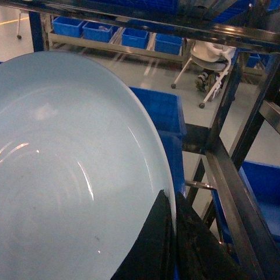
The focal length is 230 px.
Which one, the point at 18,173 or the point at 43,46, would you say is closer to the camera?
the point at 18,173

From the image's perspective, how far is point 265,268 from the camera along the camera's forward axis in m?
0.406

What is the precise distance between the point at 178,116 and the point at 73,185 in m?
0.540

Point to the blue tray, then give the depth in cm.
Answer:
(174,157), 40.0 cm

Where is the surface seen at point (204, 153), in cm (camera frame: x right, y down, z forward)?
(23.7, 5.1, 85.5)

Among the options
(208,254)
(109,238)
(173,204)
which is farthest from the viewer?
(109,238)

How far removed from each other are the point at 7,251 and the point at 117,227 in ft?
0.219

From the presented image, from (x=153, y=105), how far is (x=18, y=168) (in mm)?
782

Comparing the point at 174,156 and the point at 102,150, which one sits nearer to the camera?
the point at 102,150

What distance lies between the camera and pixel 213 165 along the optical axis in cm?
77.2

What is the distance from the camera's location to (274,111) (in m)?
0.656

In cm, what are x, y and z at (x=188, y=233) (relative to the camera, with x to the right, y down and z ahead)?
(1.5, 3.0, 7.2)

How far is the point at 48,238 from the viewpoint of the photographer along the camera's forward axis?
0.122m

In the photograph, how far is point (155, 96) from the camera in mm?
885

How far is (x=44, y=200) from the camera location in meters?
0.129

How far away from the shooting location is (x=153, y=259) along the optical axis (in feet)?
0.208

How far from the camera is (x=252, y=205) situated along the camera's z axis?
53.2cm
